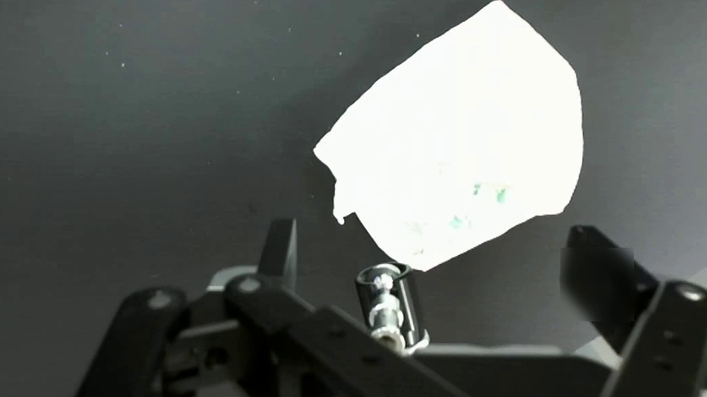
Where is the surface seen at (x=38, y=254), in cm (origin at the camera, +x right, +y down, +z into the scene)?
(-28.1, 5.0, 44.1)

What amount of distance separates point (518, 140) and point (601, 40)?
8.9 cm

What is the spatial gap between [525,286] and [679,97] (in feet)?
0.652

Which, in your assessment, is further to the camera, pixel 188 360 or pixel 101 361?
pixel 188 360

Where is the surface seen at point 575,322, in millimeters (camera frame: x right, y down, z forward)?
(213, 120, 492)

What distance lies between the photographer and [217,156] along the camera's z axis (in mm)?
397

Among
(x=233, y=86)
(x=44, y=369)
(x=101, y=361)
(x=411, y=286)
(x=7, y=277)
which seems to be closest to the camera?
(x=101, y=361)

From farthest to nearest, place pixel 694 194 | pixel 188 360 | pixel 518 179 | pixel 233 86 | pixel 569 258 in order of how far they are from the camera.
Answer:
1. pixel 694 194
2. pixel 518 179
3. pixel 233 86
4. pixel 569 258
5. pixel 188 360

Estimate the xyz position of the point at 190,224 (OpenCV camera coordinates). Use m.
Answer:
(-0.140, 0.022, 0.428)

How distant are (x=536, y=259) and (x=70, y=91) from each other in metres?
0.409

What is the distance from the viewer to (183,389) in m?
0.112

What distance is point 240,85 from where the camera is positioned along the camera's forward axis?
37.0cm

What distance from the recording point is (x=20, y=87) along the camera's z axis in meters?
0.368

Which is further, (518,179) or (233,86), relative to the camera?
(518,179)

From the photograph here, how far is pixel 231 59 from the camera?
360 millimetres

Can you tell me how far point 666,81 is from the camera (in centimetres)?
37.6

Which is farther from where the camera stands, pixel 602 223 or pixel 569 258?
pixel 602 223

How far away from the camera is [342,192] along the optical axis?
1.312 feet

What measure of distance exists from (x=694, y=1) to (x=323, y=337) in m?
0.388

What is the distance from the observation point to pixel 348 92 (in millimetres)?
374

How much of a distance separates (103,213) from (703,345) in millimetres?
429

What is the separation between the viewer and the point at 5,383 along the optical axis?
518 mm
